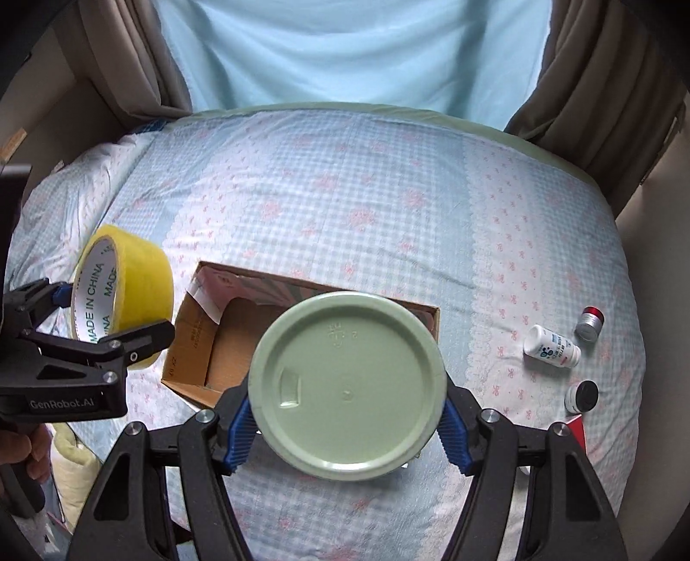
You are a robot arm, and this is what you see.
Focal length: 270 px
Is the blue checked cover seen at [346, 193] less than 30in out from the lens?
A) Yes
B) No
Answer:
A
Measure the box seen at [189, 336] to the white bottle seen at [551, 347], straight line.
A) 11in
B) 20in
Answer:
B
The pale green round tub seen at [349, 389] and the blue checked cover seen at [346, 193]: distance?
A) 17in
B) 4in
C) 2in
D) 8in
Answer:
A
Which is more close to camera, the box seen at [189, 336] or the spot at [221, 334]?
A) the box seen at [189, 336]
B) the spot at [221, 334]
Answer:
A
Depth-wise, which is further back, the white bottle seen at [551, 347] or the pale green round tub seen at [349, 389]?
A) the pale green round tub
B) the white bottle
Answer:
B
Estimate the distance between the camera and the spot at [312, 418].
A) 2in
B) 3in
C) 5in
D) 8in
Answer:
B
Pick the nearer of the spot at [238, 254] and the spot at [303, 96].
A) the spot at [303, 96]
B) the spot at [238, 254]
Answer:
B
